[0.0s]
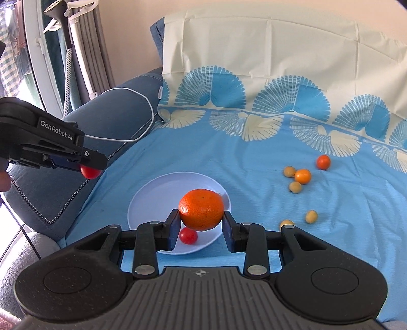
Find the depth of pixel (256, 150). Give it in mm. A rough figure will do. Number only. 483
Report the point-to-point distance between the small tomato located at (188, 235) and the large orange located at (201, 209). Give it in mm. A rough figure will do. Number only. 192
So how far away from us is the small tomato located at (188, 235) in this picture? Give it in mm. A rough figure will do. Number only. 295
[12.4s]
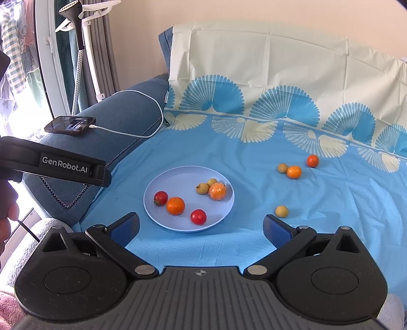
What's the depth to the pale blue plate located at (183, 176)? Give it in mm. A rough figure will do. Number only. 462
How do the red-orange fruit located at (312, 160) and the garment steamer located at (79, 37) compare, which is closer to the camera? red-orange fruit
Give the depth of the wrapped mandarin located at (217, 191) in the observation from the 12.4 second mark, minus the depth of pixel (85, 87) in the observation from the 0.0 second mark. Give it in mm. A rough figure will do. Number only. -342
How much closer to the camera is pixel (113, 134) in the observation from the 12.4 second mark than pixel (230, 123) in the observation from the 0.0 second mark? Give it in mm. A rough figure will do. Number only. 113
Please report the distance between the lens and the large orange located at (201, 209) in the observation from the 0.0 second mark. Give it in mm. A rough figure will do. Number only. 122
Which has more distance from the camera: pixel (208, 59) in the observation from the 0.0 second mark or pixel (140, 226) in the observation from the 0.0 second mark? pixel (208, 59) in the observation from the 0.0 second mark
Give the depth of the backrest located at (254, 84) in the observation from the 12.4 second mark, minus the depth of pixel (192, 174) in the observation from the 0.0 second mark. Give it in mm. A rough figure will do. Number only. 220
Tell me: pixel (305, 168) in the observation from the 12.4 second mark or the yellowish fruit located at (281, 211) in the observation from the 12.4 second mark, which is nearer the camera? yellowish fruit located at (281, 211) in the observation from the 12.4 second mark
